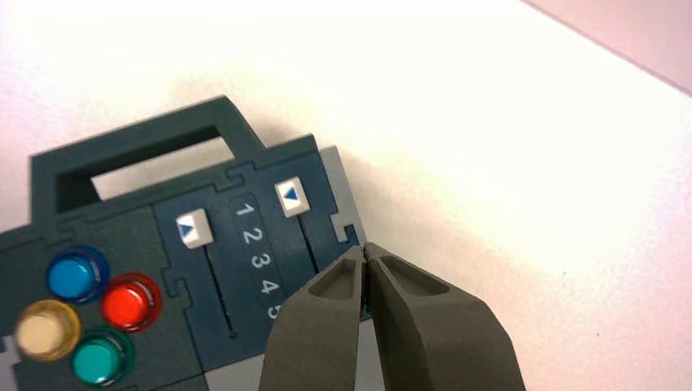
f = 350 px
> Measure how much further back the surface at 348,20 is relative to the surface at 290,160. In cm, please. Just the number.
9.0
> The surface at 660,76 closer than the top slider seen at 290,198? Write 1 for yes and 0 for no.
0
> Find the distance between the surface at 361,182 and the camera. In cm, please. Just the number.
28.4
